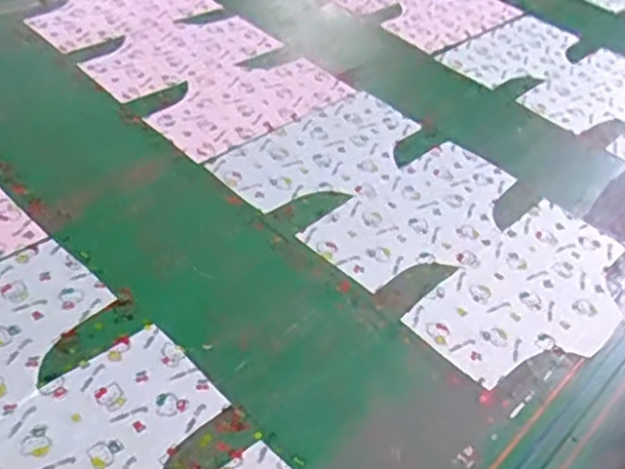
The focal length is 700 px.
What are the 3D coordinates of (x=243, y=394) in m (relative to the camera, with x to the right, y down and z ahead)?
(-0.065, 0.151, 0.658)

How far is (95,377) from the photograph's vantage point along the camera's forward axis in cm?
65.0

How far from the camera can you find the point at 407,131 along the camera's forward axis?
1.067 meters

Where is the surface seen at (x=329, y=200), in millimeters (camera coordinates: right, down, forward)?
(21, -44, 901)

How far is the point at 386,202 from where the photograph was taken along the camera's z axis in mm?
920

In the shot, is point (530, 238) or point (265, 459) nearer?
point (265, 459)

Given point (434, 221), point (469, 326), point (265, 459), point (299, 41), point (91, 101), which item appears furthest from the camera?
point (299, 41)

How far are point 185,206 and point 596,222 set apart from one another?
1.802ft

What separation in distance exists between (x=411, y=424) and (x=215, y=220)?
333 millimetres

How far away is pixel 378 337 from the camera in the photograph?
0.742 meters

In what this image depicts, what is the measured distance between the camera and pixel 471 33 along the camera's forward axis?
1.378m

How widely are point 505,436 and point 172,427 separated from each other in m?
0.313

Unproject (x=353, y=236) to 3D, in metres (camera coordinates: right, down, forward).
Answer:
(0.050, 0.002, 0.858)

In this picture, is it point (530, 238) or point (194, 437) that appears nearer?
point (194, 437)

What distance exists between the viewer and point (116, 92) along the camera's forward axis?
3.381ft

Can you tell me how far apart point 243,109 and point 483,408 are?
1.866 ft

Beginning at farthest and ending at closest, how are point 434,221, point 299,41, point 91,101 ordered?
1. point 299,41
2. point 91,101
3. point 434,221

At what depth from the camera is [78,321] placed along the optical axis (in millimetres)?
700

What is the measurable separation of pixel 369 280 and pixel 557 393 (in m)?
0.229

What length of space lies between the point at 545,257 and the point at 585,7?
954mm

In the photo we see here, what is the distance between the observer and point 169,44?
116.1 centimetres

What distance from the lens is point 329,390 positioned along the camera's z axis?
26.05 inches

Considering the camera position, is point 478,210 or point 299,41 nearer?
point 478,210
